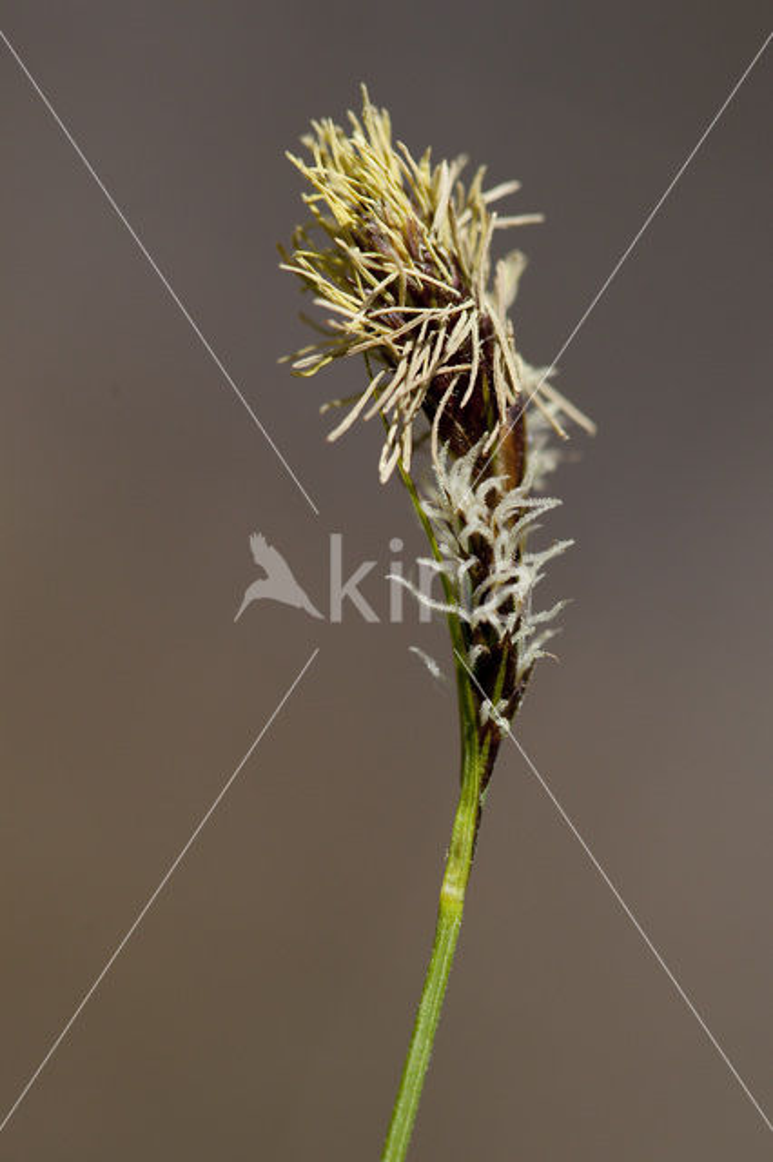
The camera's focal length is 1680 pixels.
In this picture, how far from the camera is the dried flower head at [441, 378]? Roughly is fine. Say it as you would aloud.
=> six centimetres
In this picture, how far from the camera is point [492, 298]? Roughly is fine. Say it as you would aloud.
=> six centimetres
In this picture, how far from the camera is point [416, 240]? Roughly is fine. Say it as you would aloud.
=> six centimetres
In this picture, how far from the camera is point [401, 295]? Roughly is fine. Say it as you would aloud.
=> six centimetres
